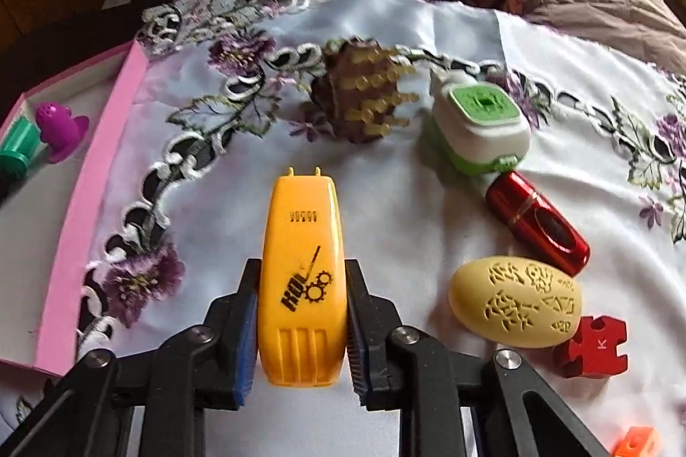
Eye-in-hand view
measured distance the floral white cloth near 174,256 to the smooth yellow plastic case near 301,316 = 121 mm
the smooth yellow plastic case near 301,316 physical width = 24 mm
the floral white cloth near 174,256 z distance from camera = 186 mm
